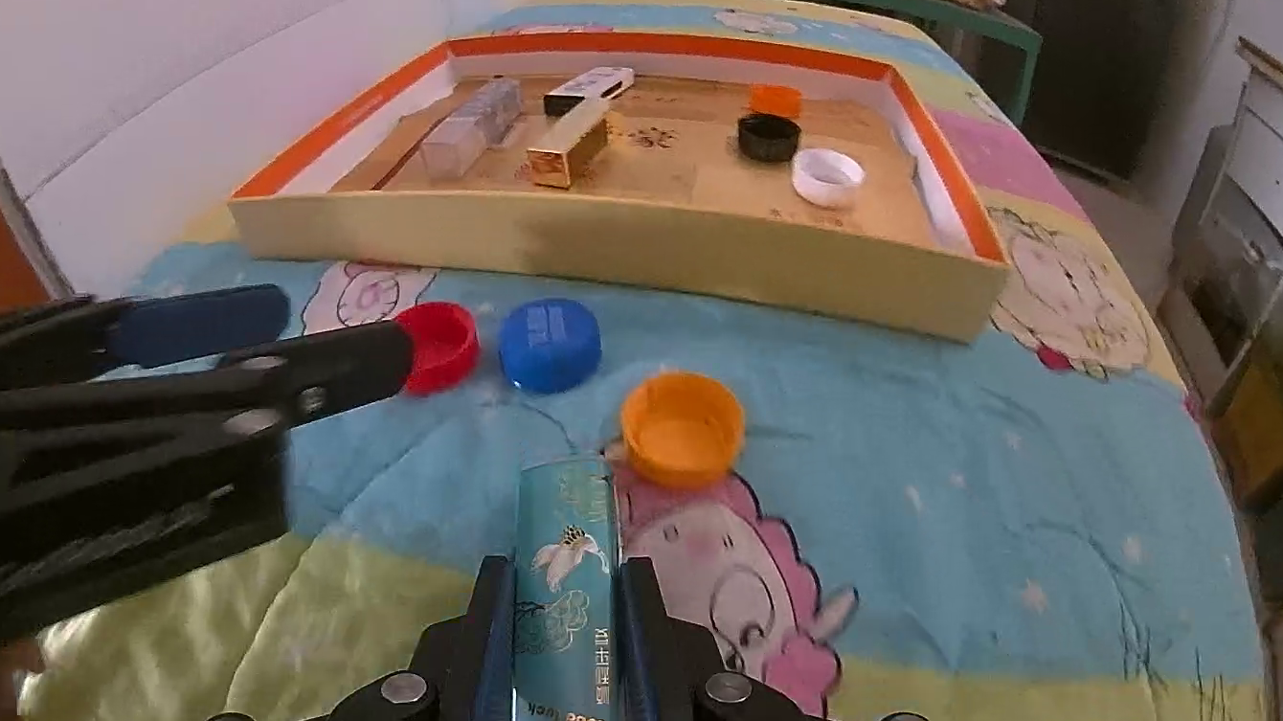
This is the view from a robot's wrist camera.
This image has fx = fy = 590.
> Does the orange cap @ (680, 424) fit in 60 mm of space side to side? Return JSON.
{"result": true}
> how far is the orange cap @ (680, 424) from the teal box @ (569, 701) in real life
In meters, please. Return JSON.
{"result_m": 0.076}
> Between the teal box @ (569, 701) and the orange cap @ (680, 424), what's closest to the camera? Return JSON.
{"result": "teal box"}
